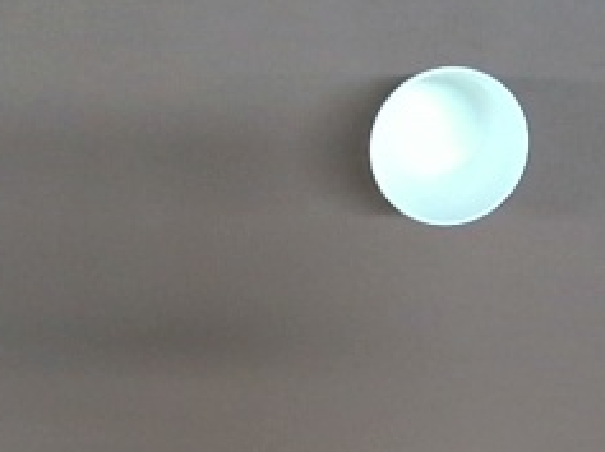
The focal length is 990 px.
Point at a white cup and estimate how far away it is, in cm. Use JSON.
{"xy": [450, 131], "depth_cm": 54.4}
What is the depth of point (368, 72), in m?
0.545
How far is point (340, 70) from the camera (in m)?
0.545
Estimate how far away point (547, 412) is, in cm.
60.9
